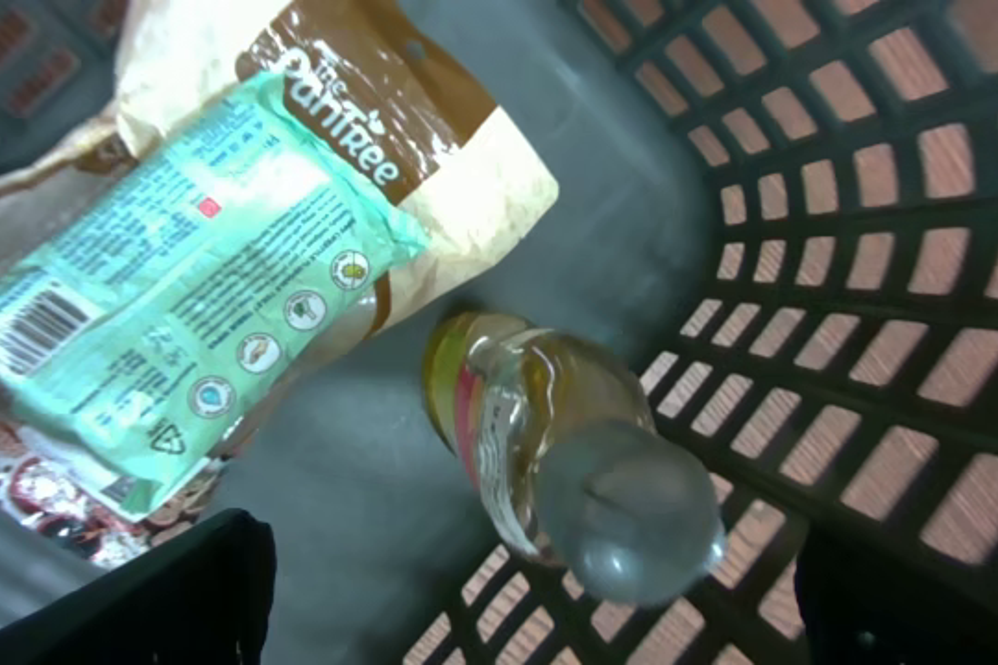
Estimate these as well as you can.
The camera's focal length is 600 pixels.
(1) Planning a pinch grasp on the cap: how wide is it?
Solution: 3.0 cm
